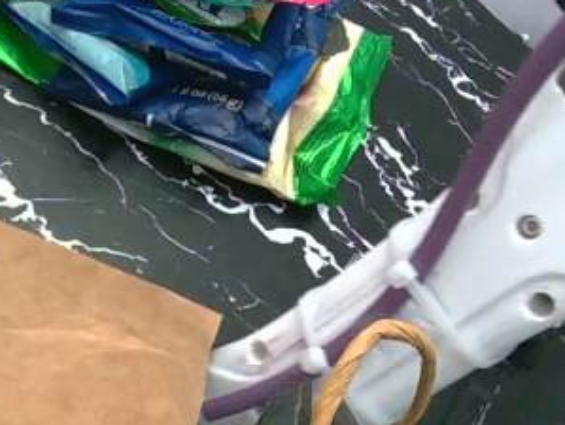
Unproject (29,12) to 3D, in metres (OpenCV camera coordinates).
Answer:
(-0.151, -0.119, 0.471)

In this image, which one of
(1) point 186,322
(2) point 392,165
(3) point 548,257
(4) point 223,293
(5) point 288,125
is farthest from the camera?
(2) point 392,165

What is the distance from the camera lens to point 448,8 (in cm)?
71.1

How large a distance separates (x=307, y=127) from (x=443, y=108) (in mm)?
174

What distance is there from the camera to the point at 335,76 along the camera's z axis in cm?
52.6

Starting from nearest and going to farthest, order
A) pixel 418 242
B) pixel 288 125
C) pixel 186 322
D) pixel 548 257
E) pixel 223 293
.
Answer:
pixel 548 257 < pixel 418 242 < pixel 186 322 < pixel 223 293 < pixel 288 125

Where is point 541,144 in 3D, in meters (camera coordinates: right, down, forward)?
(0.066, -0.017, 0.188)

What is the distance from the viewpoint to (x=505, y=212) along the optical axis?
0.636 ft

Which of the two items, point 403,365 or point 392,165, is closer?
point 403,365

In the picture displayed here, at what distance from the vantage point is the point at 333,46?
21.28 inches

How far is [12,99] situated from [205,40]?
122mm

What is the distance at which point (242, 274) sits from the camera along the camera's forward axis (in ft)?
1.528

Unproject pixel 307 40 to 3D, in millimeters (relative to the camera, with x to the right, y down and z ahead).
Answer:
(18, -116, 525)

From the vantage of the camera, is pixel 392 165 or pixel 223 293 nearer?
pixel 223 293

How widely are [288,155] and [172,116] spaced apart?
0.084 metres

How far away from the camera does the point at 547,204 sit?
0.188m

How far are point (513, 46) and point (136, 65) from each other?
0.417m

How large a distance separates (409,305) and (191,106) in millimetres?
286

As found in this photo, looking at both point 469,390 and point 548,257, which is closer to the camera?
point 548,257

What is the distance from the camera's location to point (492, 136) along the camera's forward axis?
191mm

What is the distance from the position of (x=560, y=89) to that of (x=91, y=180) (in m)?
0.328

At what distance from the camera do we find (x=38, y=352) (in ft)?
0.722

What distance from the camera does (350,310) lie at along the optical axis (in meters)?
0.219
